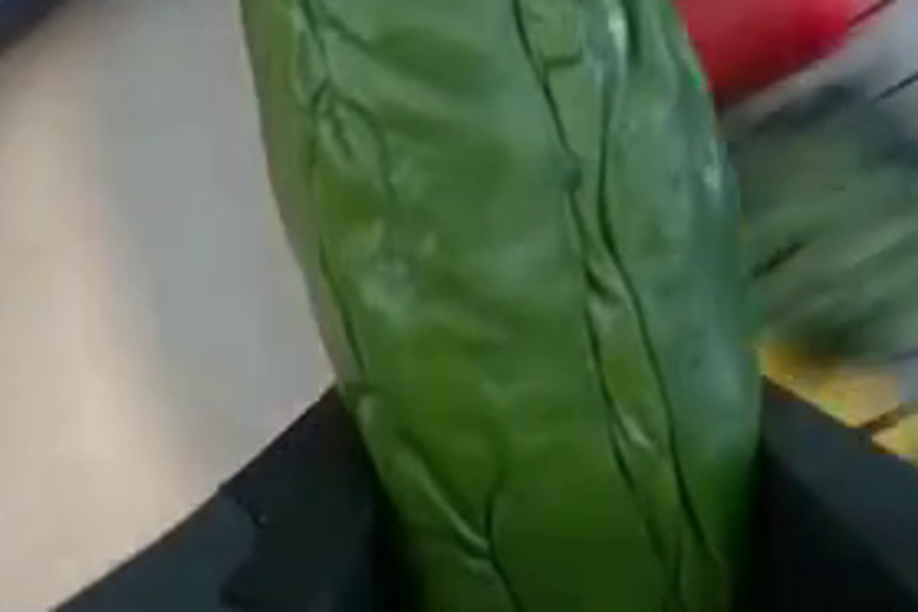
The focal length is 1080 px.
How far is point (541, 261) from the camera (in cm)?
7.4
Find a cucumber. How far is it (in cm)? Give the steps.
Pixel: (501, 172)
Edges: (311, 287), (732, 196)
Size in the image = √((732 - 311)² + (287 - 196)²) = 431 px
True size ≈ 3.2 cm
Distance from the camera = focal length · true size / size in the image = 1080 · 3.2 / 431 = 8.0 cm
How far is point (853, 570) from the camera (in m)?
0.070
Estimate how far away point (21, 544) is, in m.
0.213
